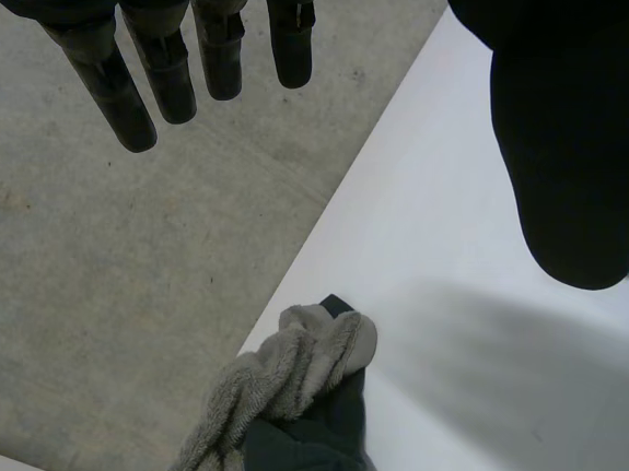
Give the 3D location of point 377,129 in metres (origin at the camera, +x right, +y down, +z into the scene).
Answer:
(0.106, -0.178, 0.727)

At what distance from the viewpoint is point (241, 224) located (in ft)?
2.262

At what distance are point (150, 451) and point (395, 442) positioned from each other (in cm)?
52.4

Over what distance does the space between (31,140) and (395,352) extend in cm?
56.1

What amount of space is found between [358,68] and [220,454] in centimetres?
63.6

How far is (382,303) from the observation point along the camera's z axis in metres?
0.411

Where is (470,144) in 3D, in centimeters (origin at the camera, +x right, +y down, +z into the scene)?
(15.7, -9.1, 43.6)

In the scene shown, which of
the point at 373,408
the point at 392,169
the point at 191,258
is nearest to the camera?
the point at 373,408

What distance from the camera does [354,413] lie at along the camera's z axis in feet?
1.123

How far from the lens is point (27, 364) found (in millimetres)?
599

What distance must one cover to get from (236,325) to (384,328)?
0.371 meters

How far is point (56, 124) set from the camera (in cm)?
59.1

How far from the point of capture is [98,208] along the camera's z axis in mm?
617

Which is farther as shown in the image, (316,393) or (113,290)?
(113,290)

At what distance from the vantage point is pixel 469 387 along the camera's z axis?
274 mm

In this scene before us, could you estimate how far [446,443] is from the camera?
26.5 cm

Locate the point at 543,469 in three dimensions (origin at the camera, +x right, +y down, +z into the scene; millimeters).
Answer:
(113, 116, 212)

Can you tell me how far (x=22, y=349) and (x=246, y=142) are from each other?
1.468 ft

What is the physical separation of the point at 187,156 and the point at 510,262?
0.502m

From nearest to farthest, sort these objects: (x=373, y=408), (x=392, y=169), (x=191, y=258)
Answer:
(x=373, y=408)
(x=392, y=169)
(x=191, y=258)

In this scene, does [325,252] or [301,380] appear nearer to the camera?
[301,380]

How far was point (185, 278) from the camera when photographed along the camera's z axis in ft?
2.183
